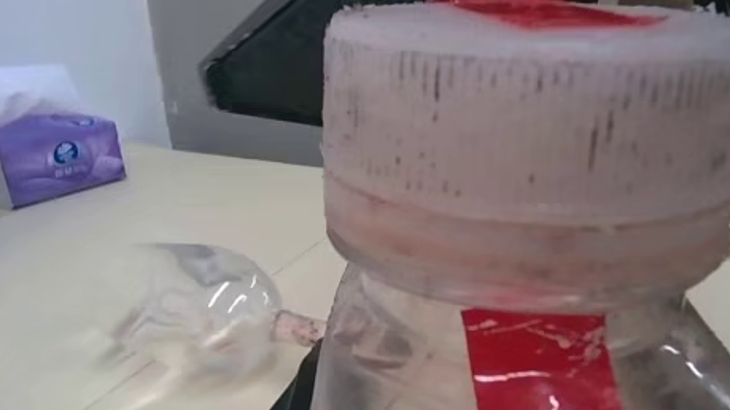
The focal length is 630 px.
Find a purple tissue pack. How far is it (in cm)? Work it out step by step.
Location: (51, 156)
Edge pixels: (30, 116), (51, 198)
Span in the image = √((51 − 30)² + (198 − 116)²) = 85 px
True span ≈ 8.1 cm
Distance from the camera = focal length × true span / span in the image = 630 × 8.1 / 85 = 60.0 cm
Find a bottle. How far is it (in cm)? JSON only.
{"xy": [543, 359], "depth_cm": 5.9}
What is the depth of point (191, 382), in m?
0.332
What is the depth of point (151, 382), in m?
0.331
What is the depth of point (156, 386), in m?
0.328
